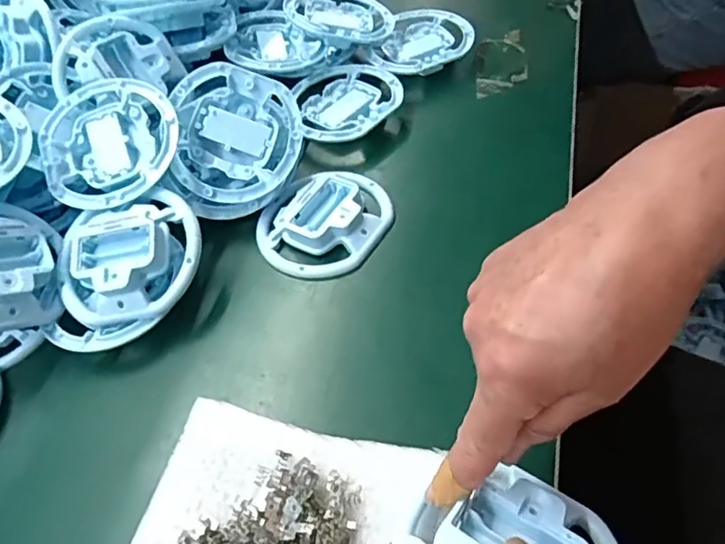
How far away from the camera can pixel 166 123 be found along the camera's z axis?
0.43 m

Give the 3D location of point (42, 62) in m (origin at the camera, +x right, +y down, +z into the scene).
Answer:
(-0.260, -0.170, 0.462)

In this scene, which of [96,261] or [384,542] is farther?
[96,261]

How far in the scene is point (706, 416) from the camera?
20.09 inches

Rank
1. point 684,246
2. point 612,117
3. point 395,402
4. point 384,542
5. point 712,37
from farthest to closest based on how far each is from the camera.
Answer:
1. point 612,117
2. point 712,37
3. point 395,402
4. point 384,542
5. point 684,246

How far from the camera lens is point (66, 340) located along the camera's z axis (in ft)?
1.29

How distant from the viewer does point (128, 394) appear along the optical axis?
0.40 metres

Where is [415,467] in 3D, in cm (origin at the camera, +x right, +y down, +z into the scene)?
(2.9, 10.5, 31.8)

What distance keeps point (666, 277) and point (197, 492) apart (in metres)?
0.26

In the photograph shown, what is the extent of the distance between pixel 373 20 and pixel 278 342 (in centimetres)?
35.9

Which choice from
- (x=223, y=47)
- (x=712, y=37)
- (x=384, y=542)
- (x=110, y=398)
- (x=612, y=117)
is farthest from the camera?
(x=612, y=117)

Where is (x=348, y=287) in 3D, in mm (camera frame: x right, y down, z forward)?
(-10, 11, 412)

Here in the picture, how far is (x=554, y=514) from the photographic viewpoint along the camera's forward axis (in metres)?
0.27

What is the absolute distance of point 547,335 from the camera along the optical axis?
0.23 meters

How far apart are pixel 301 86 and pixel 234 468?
1.186ft

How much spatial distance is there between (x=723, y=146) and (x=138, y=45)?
1.394ft

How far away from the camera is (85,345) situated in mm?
392

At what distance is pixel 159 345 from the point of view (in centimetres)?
41.2

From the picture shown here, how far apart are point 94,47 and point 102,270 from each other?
0.622ft

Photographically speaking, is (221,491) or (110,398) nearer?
(221,491)

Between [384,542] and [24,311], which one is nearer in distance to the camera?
[384,542]

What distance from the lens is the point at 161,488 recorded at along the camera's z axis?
33.3cm

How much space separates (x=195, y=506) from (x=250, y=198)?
0.719 ft
